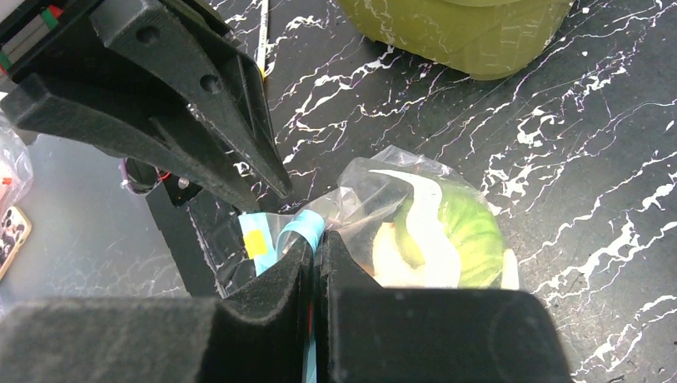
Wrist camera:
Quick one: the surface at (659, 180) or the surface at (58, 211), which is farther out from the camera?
Between the surface at (58, 211) and the surface at (659, 180), the more distant from the lens is the surface at (58, 211).
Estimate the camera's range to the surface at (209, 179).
The surface at (209, 179) is at a depth of 7.3 in.
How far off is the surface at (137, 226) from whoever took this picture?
The distance from the camera to the surface at (137, 226) is 21.3 in.
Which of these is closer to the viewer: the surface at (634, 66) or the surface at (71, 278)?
Depth-wise, of the surface at (634, 66) and the surface at (71, 278), the nearer is the surface at (634, 66).
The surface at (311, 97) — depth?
The distance from the camera to the surface at (311, 97) comes out to 18.5 in.
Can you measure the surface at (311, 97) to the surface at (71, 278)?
The direct distance between the surface at (311, 97) and the surface at (71, 278) works out to 19.3 in.
